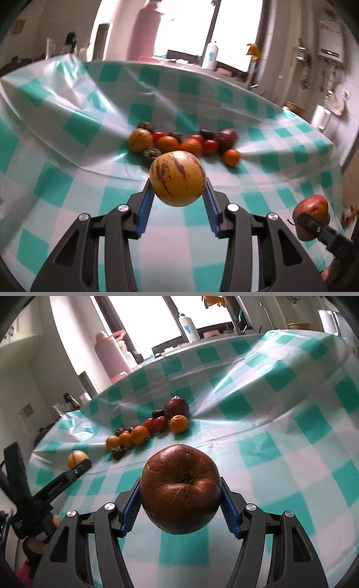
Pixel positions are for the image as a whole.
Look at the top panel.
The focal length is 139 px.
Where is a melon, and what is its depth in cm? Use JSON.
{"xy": [177, 178], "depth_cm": 9.1}
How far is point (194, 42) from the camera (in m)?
0.894
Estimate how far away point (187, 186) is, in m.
0.091
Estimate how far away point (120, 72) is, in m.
0.309
